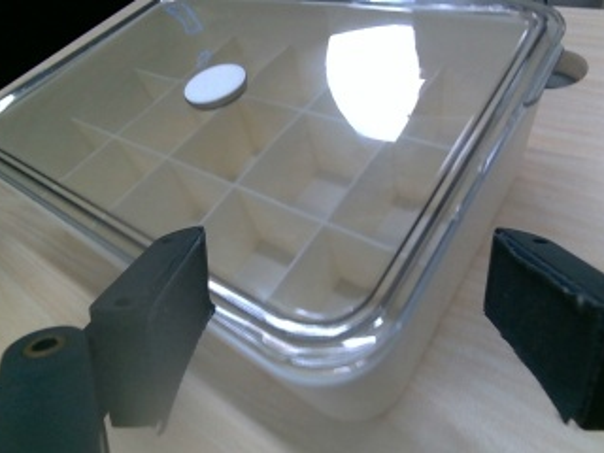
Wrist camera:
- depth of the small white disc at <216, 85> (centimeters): 22
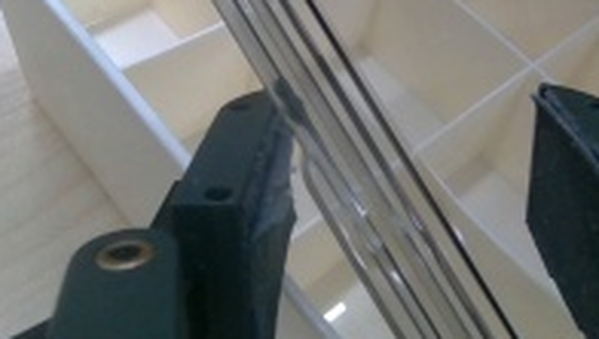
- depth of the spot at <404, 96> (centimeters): 24
